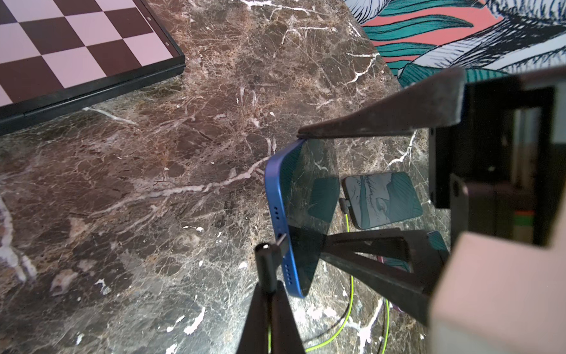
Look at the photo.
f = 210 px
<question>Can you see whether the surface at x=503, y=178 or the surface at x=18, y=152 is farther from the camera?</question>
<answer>Probably the surface at x=18, y=152.</answer>
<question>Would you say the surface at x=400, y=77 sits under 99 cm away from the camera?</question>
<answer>Yes.</answer>
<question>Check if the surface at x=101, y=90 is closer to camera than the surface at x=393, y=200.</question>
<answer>Yes.</answer>
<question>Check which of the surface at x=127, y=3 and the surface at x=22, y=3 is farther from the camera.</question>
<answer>My answer is the surface at x=127, y=3.</answer>
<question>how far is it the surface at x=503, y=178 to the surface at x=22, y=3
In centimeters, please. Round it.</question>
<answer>Around 34 cm.</answer>
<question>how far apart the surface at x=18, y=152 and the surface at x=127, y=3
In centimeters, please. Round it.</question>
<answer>I'd say 17 cm.</answer>
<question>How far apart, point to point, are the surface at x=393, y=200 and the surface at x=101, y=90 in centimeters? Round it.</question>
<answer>They're about 39 cm apart.</answer>
